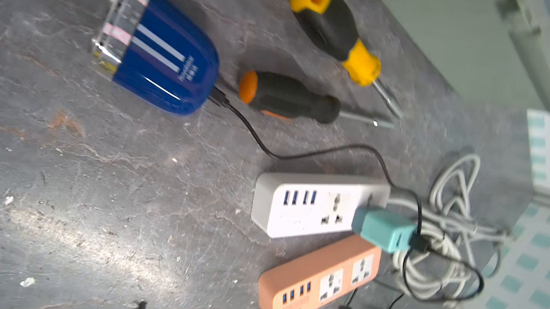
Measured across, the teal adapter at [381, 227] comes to 0.04 meters.
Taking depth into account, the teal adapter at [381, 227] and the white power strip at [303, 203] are 0.08 meters apart.
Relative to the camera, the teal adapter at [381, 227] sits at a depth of 0.24 meters.
